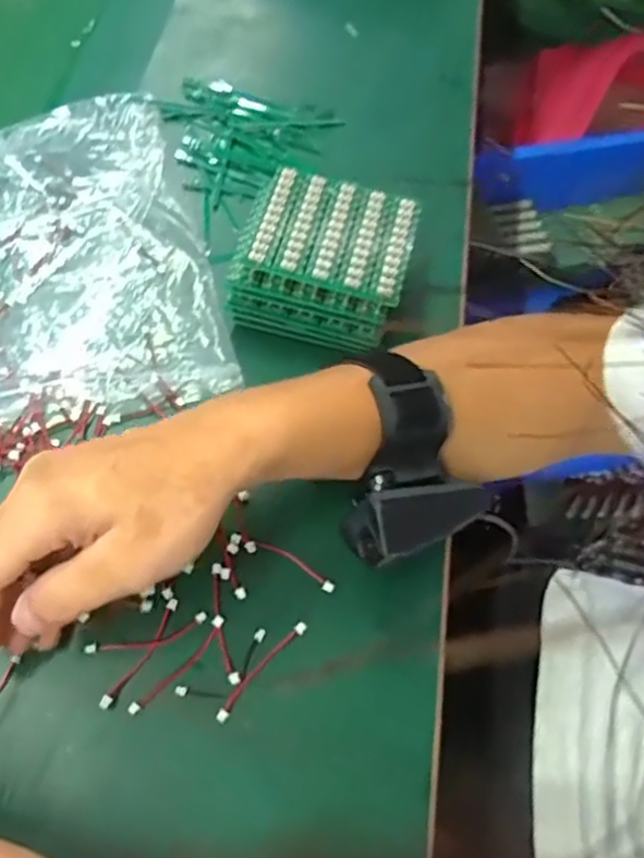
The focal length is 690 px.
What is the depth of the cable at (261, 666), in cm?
32.1
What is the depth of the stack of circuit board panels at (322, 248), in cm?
40.4
